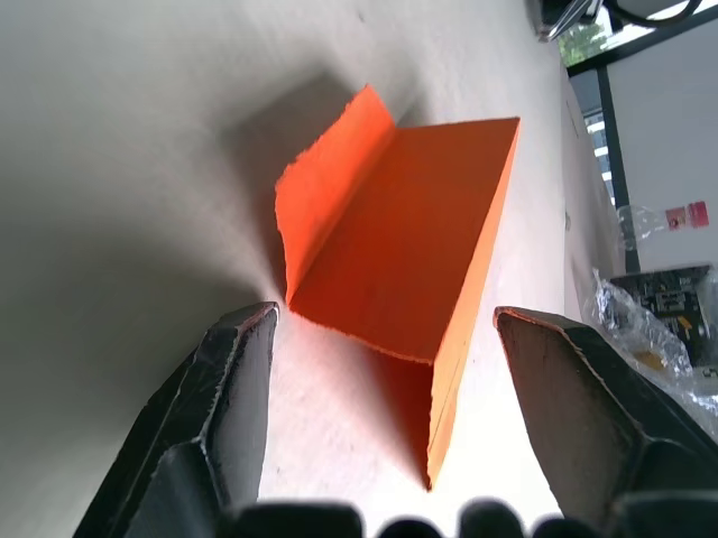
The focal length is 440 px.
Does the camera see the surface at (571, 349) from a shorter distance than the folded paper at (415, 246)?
yes

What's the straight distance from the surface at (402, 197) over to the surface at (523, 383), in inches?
3 in

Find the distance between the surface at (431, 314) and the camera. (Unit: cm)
10 cm

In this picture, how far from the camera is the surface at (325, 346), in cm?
12 cm

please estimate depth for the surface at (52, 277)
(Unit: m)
0.07 m

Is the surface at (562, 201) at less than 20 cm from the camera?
no

